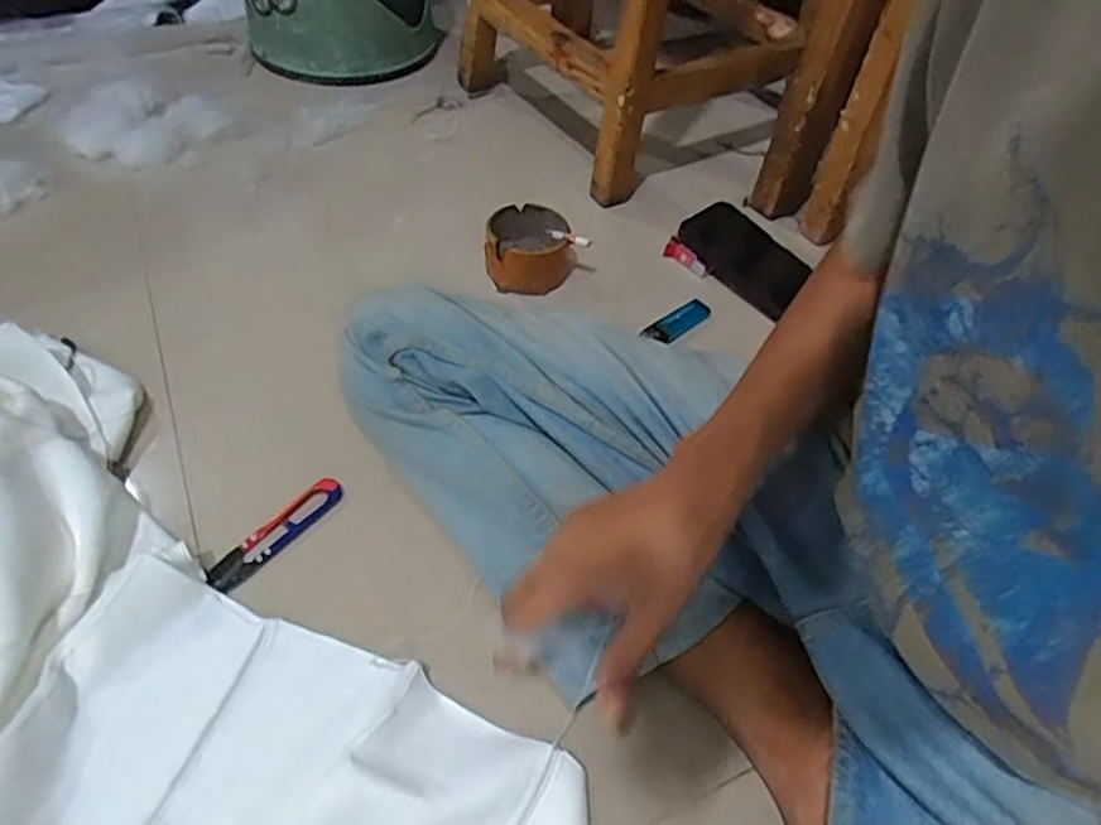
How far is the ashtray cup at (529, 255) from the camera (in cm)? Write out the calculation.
Opposite edges: (529, 204), (529, 295)
True size ≈ 8.9 cm
Size in the image = 295 − 204 = 91 px
Focal length ≈ 710 px
Depth = focal length × true size / size in the image = 710 × 8.9 / 91 = 69.4 cm
